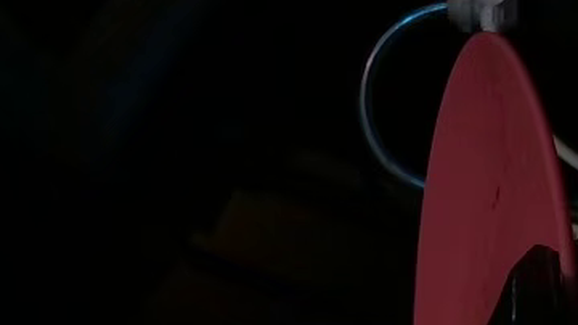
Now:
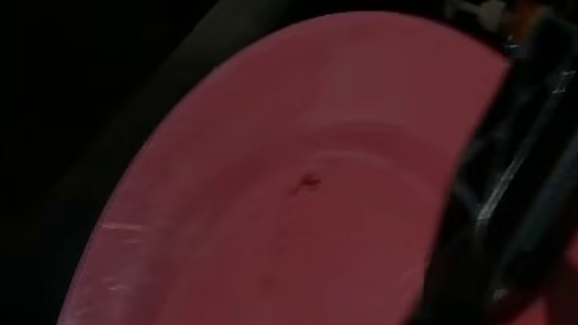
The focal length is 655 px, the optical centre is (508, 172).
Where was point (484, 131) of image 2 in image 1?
moved
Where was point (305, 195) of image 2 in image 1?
moved
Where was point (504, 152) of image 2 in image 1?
moved
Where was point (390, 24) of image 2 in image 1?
moved
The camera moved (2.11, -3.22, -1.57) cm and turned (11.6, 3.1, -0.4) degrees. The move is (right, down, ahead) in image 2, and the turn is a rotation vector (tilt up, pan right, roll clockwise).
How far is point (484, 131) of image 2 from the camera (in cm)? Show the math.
In image 1: it moved, so can't triangulate
Depth by eye ≈ 11.6 cm
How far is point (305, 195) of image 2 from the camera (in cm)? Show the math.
In image 1: it moved, so can't triangulate
Depth by eye ≈ 18.2 cm
